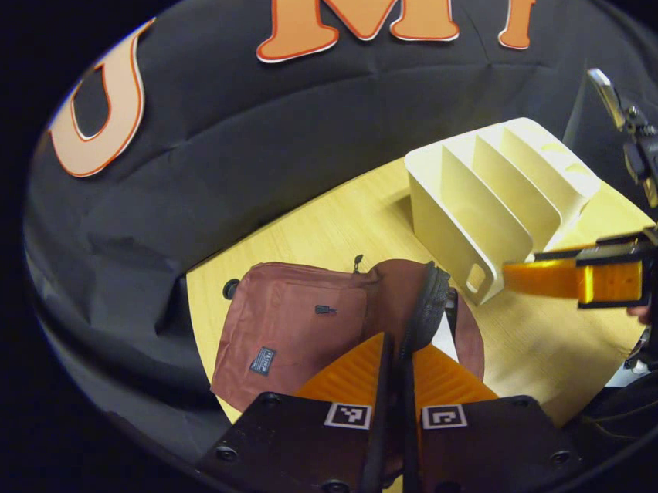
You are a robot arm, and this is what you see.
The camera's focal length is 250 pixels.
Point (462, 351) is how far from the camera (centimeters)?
27.8 cm

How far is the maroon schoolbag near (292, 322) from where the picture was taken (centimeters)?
35.8 cm

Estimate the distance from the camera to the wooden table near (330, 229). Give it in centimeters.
54.0 cm

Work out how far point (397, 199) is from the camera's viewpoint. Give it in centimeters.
53.4 cm

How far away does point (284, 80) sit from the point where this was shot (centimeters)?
29.6 cm

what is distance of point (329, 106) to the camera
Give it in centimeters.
37.2 cm

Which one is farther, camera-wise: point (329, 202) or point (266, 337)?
Point (329, 202)

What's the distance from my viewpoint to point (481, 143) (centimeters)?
33.4 cm

